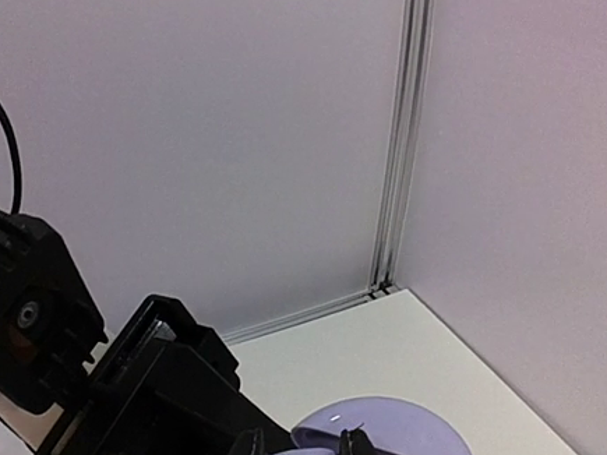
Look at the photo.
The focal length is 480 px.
### What distance separates the spot at pixel column 429, row 169 from the camera in cm? Roughly is fine. Answer in JSON.
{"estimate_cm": 71}

### What depth does the camera see the spot at pixel column 268, row 32 at in cm? Roughly is fine. Answer in JSON.
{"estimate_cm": 56}

### How distant is the spot at pixel column 258, row 397 from the spot at pixel column 193, row 416 in cm? Roughly is fine. Answer in JSON.
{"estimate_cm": 51}

### the camera and the spot at pixel column 71, row 90 more than 20 centimetres apart? Answer in JSON.
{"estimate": true}

### Range to the spot at pixel column 258, row 397 in cm? Roughly is fine. Answer in JSON.
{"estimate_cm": 61}

